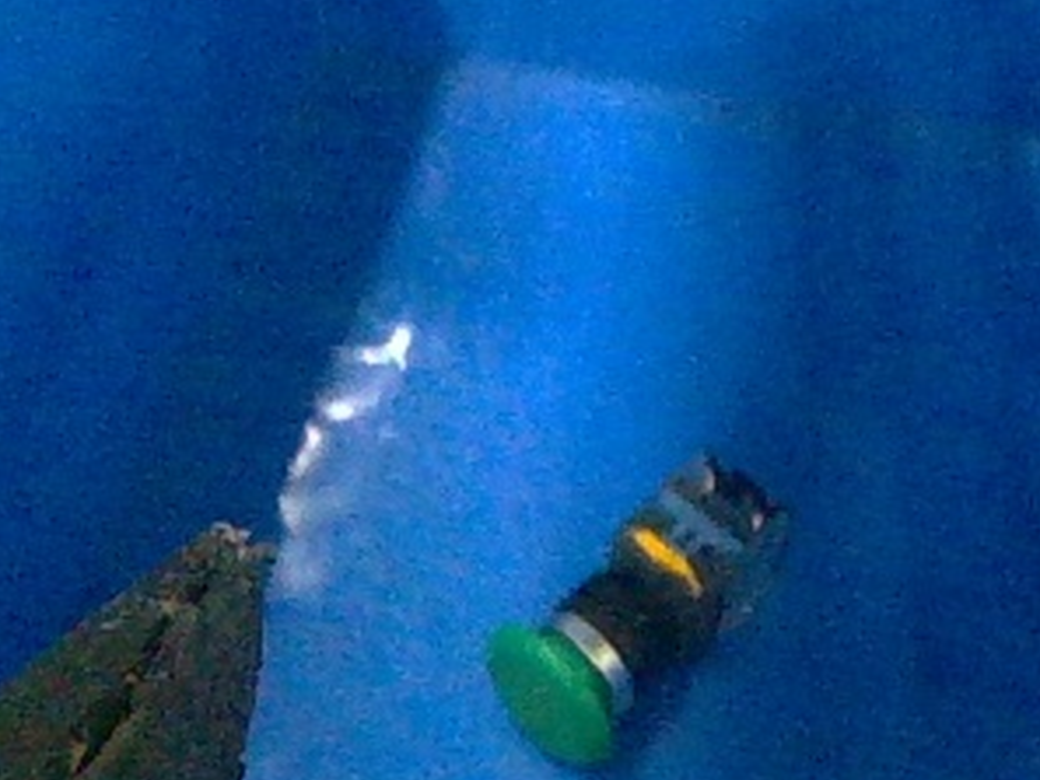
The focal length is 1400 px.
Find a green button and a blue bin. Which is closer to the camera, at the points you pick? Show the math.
Green button: pixel (555, 690), depth ~ 31.6 cm
Blue bin: pixel (491, 71), depth ~ 51.0 cm
Depths: 31.6 < 51.0
Closer: green button
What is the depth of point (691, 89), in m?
0.53
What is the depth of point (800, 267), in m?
0.47
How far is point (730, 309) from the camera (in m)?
0.45
